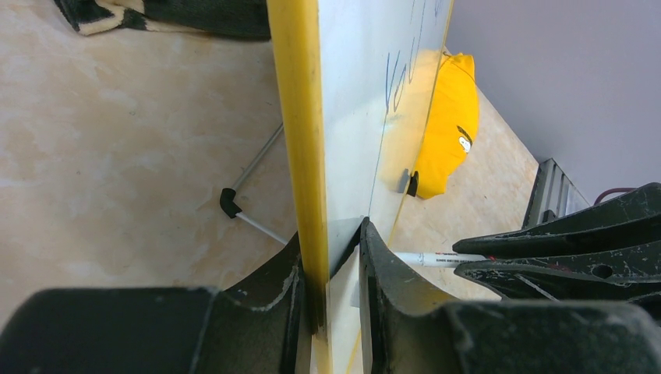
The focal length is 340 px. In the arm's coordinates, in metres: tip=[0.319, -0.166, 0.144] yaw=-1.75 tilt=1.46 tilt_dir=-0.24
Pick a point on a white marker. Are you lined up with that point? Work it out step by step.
White marker: pixel (453, 260)
Where the gripper would land if lowered vertically: (336, 230)
Error right in the image ≈ 0.111 m
Error up in the image ≈ 0.018 m, after correcting for the viewing angle (in raw pixels, the point is below the landing spot)
Image right, in the arm's axes = (cos(yaw), sin(yaw)) = (cos(-1.75), sin(-1.75)) = (-0.178, -0.984)
Image up, in the arm's axes = (-sin(yaw), cos(yaw)) = (0.984, -0.178)
Move = error right * image right + error up * image up = 0.111 * (-0.178, -0.984) + 0.018 * (0.984, -0.178) = (-0.002, -0.112) m
Goal = tip + move = (0.319, -0.166) + (-0.002, -0.112) = (0.317, -0.278) m
Length of the move = sqrt((-0.002)^2 + (-0.112)^2) = 0.112 m
Lined up (within 0.02 m)? 0.112 >= 0.02, so no
